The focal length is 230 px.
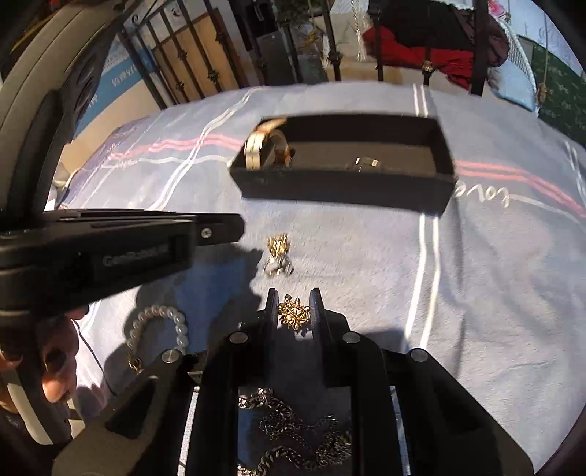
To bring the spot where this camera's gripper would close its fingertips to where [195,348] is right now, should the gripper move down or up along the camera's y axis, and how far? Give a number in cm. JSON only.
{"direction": "down", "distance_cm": 4.8}

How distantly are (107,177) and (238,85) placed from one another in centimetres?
51.2

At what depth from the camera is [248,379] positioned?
2.52 inches

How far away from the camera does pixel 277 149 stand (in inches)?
8.92

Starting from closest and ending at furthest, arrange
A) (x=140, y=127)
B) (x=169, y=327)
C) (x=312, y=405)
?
(x=312, y=405) → (x=169, y=327) → (x=140, y=127)

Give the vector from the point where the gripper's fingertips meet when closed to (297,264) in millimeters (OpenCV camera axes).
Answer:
(3, -15, 43)

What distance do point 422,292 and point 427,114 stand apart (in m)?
0.249

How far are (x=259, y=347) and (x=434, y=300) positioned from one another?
0.404 ft

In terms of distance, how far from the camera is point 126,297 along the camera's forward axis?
18.3cm

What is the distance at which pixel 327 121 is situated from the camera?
0.732 ft

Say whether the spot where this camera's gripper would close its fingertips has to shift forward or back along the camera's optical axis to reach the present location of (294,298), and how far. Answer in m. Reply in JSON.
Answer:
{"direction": "forward", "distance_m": 0.027}

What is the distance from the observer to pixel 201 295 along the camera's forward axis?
0.566 feet

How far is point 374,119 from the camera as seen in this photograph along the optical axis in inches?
7.94

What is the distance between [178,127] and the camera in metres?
0.371

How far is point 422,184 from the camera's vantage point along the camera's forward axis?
0.482 feet

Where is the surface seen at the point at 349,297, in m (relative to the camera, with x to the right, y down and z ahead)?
(0.039, 0.042, 0.147)

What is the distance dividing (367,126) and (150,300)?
0.926 feet

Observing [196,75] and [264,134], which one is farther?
[196,75]

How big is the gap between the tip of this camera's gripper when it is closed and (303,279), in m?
0.036

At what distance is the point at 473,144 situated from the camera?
18.4 centimetres

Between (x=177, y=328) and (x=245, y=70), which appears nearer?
(x=177, y=328)

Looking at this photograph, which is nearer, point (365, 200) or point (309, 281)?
point (309, 281)

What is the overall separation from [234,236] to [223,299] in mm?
57

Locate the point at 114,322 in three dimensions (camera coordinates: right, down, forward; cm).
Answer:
(-18.4, 8.9, 16.8)

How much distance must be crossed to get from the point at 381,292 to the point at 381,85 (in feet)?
1.132

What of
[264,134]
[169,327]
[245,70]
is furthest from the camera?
[245,70]

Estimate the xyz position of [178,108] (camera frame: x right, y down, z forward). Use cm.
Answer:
(-30.5, -34.2, 47.5)
